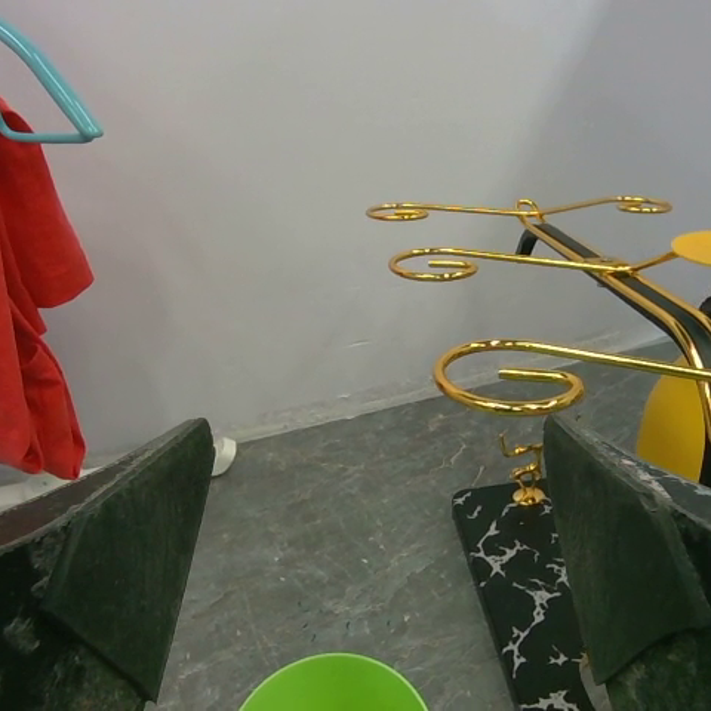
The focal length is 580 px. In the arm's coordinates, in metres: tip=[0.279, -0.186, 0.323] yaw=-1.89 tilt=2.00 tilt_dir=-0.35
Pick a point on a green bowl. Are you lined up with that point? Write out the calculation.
Green bowl: pixel (325, 682)
Spot straight below the gripper: below the picture
Error right in the picture ≈ -0.034 m
Error up in the picture ≈ 0.039 m
Picture right, in the arm's axes = (cos(yaw), sin(yaw)) = (cos(-1.89), sin(-1.89)) = (-0.314, -0.949)
Picture up, in the arm's axes = (-sin(yaw), cos(yaw)) = (0.949, -0.314)
Move = error right * picture right + error up * picture up = -0.034 * (-0.314, -0.949) + 0.039 * (0.949, -0.314) = (0.048, 0.020) m
New position = tip + move = (0.279, -0.186) + (0.048, 0.020) = (0.327, -0.166) m
Length of the move = sqrt(0.048^2 + 0.020^2) = 0.052 m
Lined up (within 0.02 m)? 0.052 >= 0.02, so no
